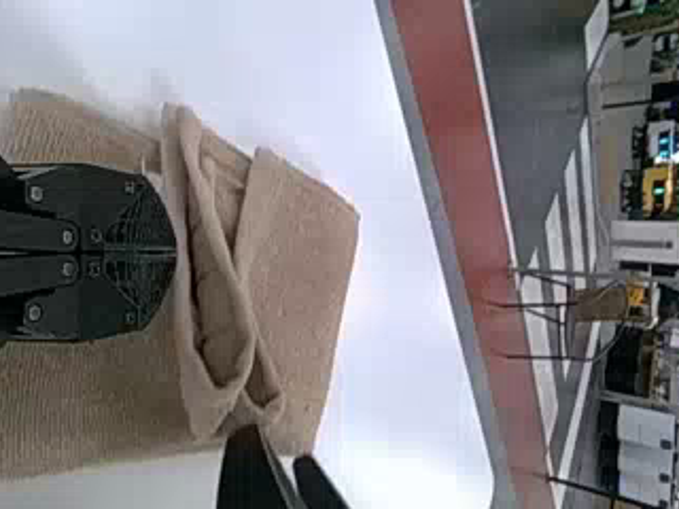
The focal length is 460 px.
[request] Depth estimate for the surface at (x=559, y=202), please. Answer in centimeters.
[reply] The depth is 487.6 cm.
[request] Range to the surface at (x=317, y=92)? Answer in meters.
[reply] Looks like 0.367 m.
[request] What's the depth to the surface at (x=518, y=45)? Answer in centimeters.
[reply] 360.2 cm or so.
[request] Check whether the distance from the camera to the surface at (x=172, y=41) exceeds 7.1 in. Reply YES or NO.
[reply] YES
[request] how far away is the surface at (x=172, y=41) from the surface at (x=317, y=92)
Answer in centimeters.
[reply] Around 13.1 cm.
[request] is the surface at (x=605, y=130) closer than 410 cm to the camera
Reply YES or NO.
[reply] NO
